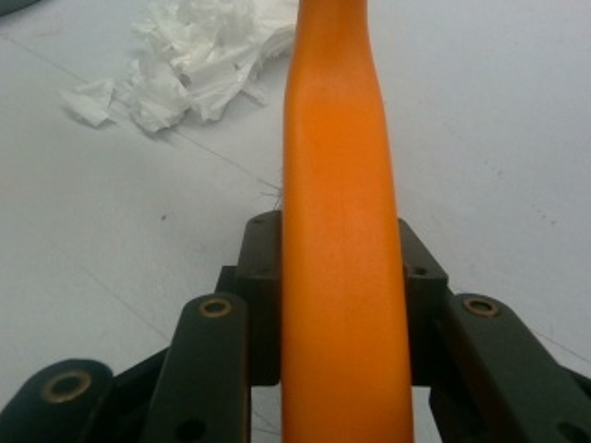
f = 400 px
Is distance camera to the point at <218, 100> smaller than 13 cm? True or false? False
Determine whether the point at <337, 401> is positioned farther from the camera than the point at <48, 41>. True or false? False
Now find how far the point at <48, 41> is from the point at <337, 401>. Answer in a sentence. A straight line from the point at <337, 401> to the point at <48, 41> would be 34.0 cm long.
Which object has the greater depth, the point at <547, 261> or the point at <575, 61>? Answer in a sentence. Of the point at <547, 261> and the point at <575, 61>, the more distant from the viewpoint is the point at <575, 61>.
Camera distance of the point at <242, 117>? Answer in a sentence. The point at <242, 117> is at a depth of 24.2 cm.
